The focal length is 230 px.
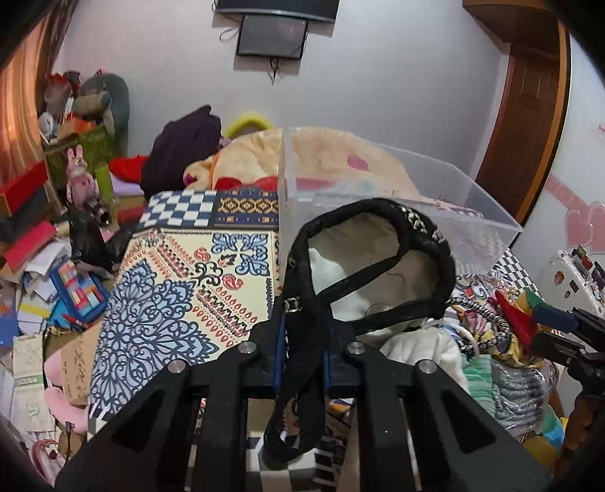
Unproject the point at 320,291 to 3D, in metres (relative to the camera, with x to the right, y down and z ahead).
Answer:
(0.008, 0.022, 0.106)

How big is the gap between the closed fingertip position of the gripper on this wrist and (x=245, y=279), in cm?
6.1

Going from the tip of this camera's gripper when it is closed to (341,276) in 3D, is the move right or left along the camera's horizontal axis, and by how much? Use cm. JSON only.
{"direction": "right", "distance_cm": 2.0}

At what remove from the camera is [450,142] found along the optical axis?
1.635m

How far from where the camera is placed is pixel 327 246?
0.120 m

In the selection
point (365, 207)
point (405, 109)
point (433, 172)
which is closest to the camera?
point (365, 207)

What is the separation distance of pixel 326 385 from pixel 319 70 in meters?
1.622

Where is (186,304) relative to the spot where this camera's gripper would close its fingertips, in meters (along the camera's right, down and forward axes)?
(-0.082, 0.008, 0.016)

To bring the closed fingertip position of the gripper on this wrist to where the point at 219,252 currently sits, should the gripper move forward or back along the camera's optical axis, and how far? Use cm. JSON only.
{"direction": "forward", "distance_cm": 5.9}

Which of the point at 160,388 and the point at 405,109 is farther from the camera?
the point at 405,109

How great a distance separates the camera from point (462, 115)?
146.2cm

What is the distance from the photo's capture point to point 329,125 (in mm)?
1453

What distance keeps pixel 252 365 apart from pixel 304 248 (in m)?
0.059

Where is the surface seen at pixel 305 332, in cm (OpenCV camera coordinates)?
(0.1, 3.4, 8.6)

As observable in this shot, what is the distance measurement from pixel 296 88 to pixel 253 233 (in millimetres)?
1434

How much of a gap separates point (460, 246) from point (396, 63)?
5.606ft

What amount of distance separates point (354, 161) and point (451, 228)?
159mm

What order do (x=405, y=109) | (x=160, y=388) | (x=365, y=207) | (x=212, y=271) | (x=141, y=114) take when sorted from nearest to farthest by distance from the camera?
(x=160, y=388), (x=365, y=207), (x=212, y=271), (x=141, y=114), (x=405, y=109)

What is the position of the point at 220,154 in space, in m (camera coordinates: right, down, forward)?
(-0.271, -0.293, 0.688)

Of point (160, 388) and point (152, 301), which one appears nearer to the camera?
point (160, 388)

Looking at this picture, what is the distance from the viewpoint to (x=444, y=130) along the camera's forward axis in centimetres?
155.9

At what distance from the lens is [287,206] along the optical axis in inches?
5.07

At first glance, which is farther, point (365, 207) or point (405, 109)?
point (405, 109)

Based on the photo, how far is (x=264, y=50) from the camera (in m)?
1.001

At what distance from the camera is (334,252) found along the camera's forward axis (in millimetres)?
119

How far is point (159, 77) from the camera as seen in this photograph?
0.986 metres

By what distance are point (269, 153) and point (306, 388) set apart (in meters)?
0.736
